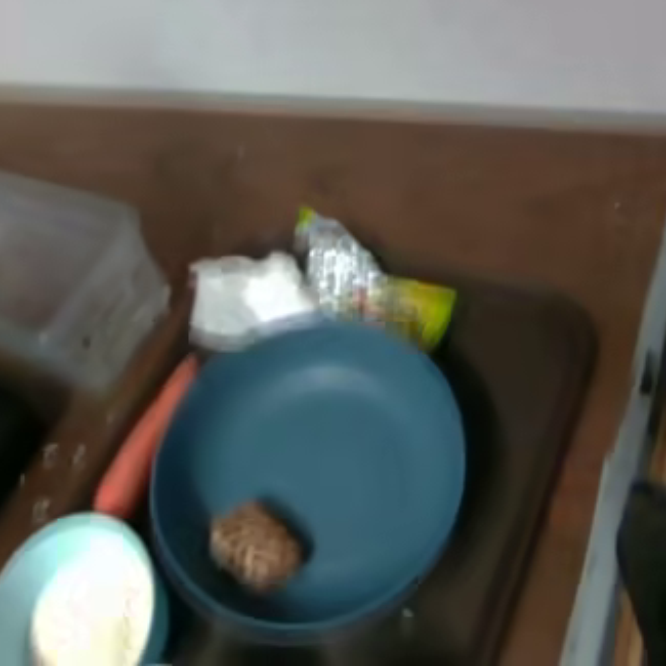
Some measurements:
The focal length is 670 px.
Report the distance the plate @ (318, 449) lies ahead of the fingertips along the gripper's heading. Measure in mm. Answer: 301 millimeters.
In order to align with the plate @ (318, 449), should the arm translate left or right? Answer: Right.
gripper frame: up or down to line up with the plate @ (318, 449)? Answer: Down.
